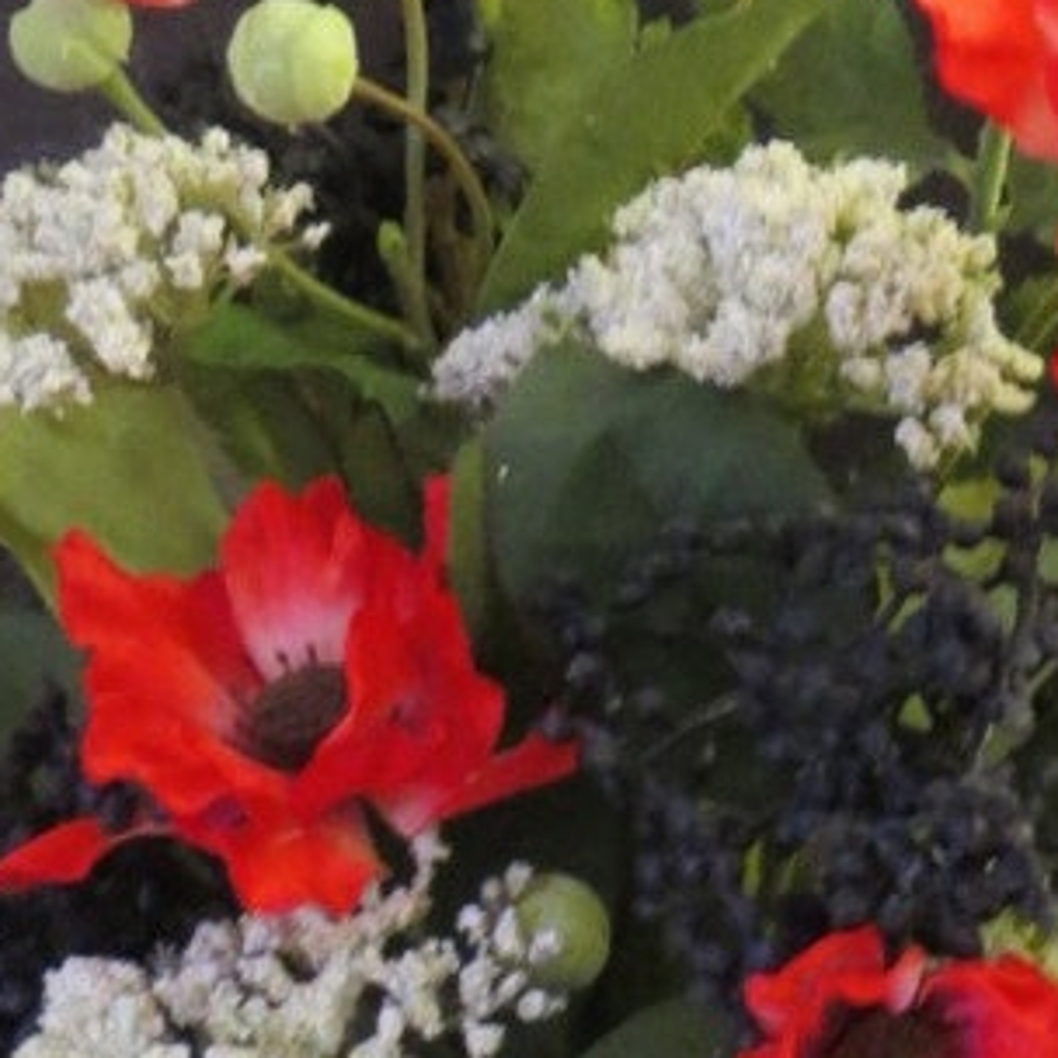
[request] Depth reading at the dark blue berry cluster located at (x=896, y=725)? No need to be exact.
[reply] 87 centimetres
[request] Depth reading at the white filler flower cluster located at (x=784, y=301)? No need to be exact.
[reply] 86 centimetres
[request] Depth reading at point (x=816, y=582)? No need to be exact.
[reply] 85 centimetres
[request] Depth reading at point (x=377, y=433)? No need to be exact.
[reply] 95 centimetres
